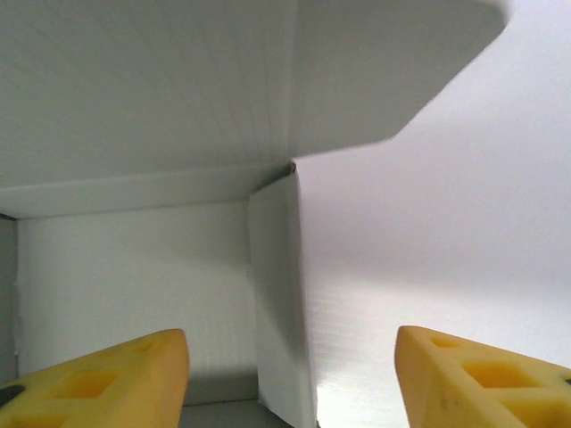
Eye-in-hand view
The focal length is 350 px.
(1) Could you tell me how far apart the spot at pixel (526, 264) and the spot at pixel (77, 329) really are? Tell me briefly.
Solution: Best guess: 22.6 cm.
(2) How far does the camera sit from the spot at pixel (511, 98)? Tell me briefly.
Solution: Maybe 18.7 cm.
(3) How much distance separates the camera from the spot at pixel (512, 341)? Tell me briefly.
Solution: 17.2 cm.
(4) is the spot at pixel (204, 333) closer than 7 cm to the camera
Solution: Nope
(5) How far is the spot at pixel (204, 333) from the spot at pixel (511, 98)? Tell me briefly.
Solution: Straight line: 20.2 cm.
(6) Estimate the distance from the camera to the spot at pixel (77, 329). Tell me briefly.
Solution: The camera is 16.7 cm from the spot at pixel (77, 329).
